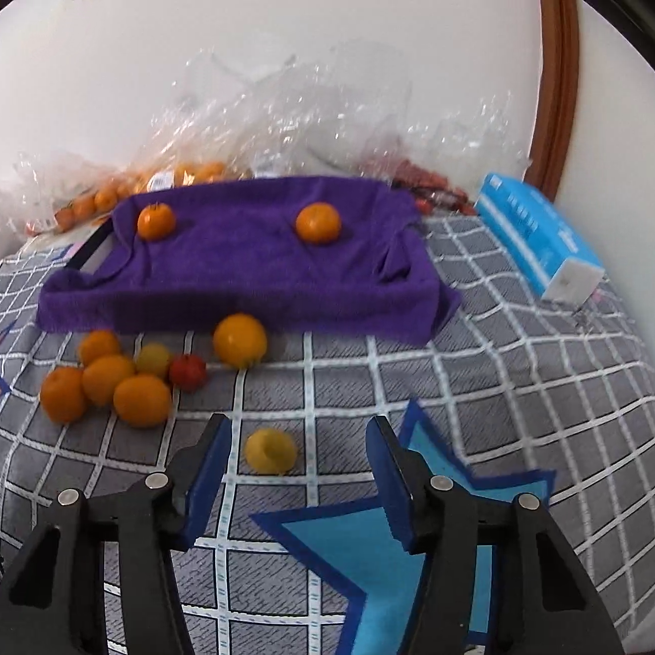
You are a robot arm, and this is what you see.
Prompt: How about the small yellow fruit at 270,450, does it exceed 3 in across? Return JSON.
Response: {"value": false}

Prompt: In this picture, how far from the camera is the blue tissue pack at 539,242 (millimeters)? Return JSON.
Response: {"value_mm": 213}

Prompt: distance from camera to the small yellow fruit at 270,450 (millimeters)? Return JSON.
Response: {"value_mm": 148}

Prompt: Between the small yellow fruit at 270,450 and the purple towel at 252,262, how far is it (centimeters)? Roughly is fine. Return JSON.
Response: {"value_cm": 17}

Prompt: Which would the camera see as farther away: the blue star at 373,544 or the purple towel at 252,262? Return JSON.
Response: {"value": "purple towel"}

